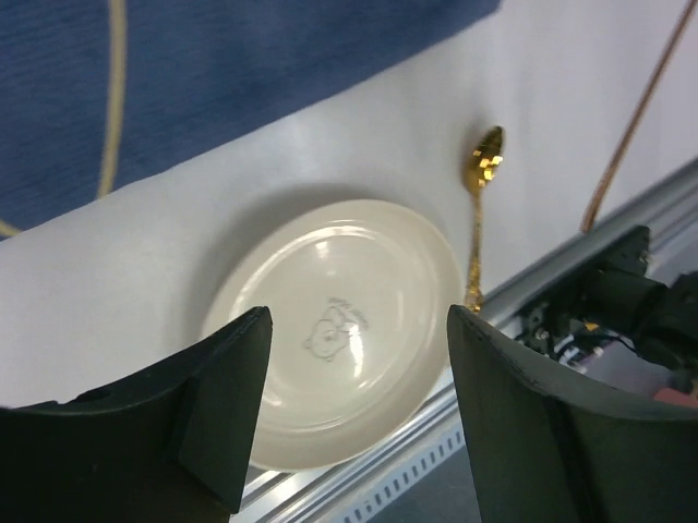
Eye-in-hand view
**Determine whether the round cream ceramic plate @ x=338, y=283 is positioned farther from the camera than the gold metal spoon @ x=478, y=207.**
No

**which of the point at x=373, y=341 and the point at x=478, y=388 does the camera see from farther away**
The point at x=373, y=341

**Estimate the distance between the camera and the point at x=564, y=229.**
Approx. 16.2 inches

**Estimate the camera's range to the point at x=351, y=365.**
Approx. 12.7 inches

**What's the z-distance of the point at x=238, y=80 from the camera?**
Approx. 8.7 inches

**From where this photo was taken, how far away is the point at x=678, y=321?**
Approx. 13.7 inches

